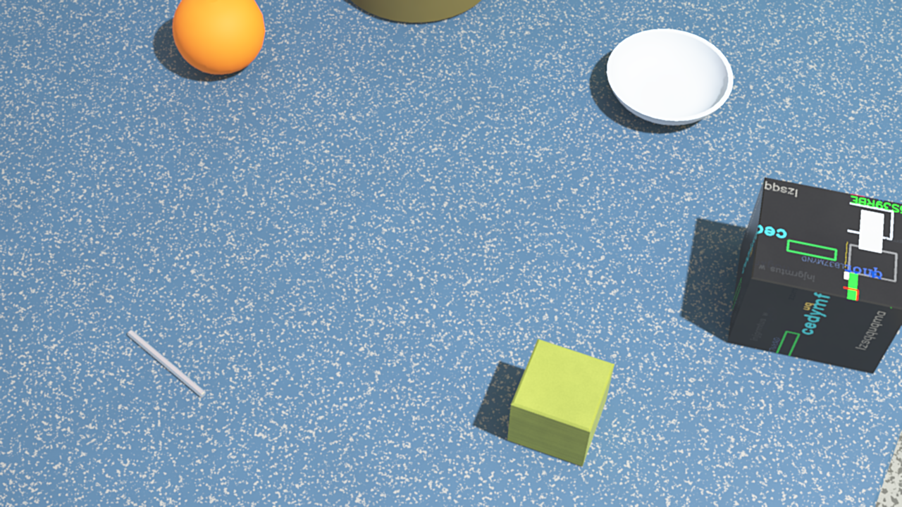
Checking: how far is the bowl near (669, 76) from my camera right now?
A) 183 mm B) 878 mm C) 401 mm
B)
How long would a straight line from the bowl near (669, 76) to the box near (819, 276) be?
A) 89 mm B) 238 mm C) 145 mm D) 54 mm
B)
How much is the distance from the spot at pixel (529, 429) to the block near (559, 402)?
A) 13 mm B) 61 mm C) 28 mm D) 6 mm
C)
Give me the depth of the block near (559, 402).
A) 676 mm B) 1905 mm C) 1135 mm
A)
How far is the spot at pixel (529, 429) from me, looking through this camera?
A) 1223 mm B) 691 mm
B)
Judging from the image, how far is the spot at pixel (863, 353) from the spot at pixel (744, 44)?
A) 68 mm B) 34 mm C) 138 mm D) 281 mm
D)
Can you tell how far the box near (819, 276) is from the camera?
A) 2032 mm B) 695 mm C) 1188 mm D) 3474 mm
B)
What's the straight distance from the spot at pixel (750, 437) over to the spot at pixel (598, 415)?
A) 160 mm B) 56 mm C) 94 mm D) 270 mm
C)
